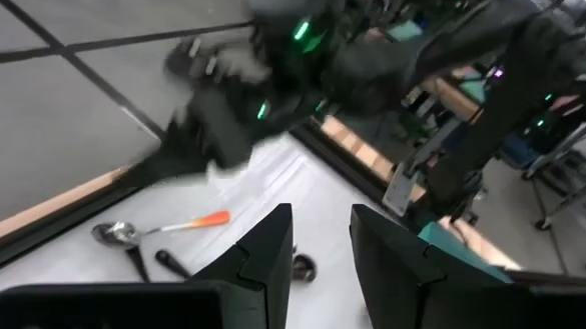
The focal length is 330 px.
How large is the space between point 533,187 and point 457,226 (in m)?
4.050

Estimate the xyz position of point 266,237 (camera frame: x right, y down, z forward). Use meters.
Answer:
(-0.006, 0.018, 0.079)

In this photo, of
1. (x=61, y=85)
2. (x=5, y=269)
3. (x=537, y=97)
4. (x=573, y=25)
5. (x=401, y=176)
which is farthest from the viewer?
(x=61, y=85)

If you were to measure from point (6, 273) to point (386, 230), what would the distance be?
352 millimetres

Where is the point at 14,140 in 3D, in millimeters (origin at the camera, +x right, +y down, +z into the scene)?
(-1106, -96, 1269)

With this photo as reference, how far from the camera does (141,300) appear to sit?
0.035m

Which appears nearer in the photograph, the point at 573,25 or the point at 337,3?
the point at 337,3

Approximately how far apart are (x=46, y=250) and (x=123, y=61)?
1905mm

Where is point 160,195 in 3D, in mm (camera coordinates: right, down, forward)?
(-170, 40, 416)

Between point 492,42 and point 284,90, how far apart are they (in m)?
0.221

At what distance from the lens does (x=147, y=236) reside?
37.1cm

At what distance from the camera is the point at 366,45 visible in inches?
11.98

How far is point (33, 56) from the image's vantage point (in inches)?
62.97

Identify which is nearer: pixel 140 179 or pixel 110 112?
pixel 140 179

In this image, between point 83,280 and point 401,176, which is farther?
point 401,176

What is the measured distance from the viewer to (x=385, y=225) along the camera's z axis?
8.7 cm

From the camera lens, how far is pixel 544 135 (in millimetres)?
1739

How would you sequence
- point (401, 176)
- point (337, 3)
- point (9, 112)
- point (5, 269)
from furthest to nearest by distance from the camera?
point (9, 112) > point (401, 176) > point (5, 269) > point (337, 3)

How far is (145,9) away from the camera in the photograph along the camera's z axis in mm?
2438

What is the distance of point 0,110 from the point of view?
1325mm

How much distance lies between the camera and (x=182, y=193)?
0.434 m

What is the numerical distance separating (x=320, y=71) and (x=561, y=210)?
4.175 metres

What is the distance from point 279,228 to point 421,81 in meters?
0.286
